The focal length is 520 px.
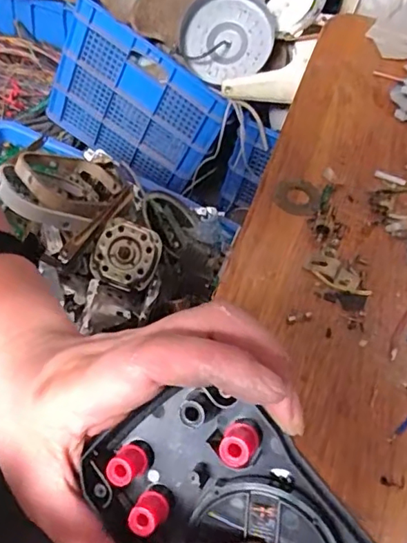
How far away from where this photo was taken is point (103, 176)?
857mm

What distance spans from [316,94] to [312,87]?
0.58 inches

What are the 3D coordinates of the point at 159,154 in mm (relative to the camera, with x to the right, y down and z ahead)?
(-112, -282, 1230)

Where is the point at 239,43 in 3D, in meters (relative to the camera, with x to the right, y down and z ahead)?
(0.067, -0.468, 1.066)

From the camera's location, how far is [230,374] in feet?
0.551

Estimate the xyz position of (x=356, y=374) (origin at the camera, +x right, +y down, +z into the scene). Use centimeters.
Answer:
(10.9, 7.4, 39.4)

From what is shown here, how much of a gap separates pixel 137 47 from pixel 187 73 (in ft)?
0.389

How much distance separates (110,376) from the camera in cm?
17.7

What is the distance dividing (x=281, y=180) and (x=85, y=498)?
358mm

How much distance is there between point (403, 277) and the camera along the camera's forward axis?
44.6 cm

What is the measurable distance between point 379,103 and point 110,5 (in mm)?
722

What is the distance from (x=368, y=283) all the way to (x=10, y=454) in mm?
317

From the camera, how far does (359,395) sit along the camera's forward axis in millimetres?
386

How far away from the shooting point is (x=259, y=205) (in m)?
0.478

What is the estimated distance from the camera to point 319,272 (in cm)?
43.4

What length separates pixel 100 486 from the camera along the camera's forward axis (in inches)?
7.99

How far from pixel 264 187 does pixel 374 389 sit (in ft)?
0.661

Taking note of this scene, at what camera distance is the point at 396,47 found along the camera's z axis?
64.9 cm
